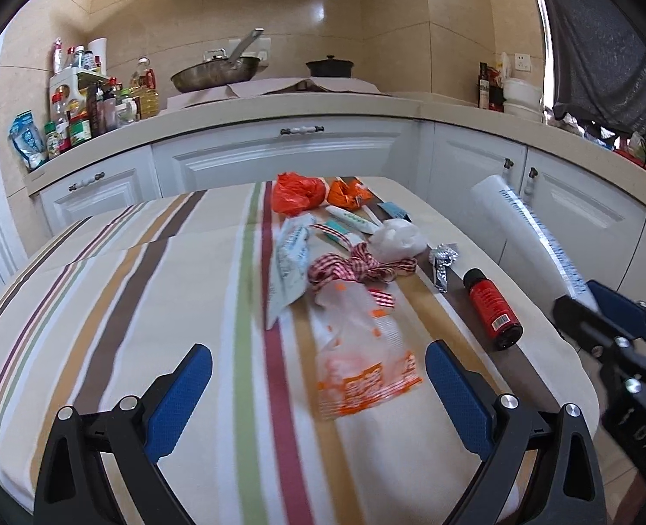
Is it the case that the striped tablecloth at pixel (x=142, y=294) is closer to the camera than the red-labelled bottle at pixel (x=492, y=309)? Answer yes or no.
no

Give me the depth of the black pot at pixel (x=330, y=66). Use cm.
78.6cm

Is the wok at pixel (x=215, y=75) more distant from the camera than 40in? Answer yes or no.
no

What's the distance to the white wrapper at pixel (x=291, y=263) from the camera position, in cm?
17.6cm

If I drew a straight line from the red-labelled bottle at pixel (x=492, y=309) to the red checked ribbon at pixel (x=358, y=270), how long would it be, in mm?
102mm

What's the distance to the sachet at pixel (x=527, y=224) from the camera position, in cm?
12.1cm

